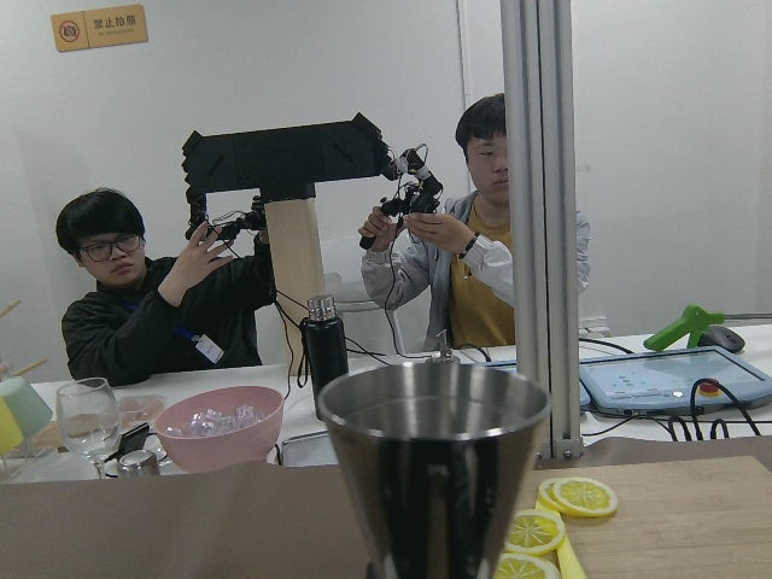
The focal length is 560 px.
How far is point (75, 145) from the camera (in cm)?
244.3
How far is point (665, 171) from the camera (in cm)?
240.8
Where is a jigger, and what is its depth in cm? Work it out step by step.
Pixel: (432, 439)
Edges: (343, 471), (525, 471)
Size in pixels = 525 - 343 = 182 px
Actual size ≈ 5.8 cm
Depth = focal length · actual size / size in pixels = 560 · 5.8 / 182 = 17.8 cm
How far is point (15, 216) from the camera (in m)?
2.508
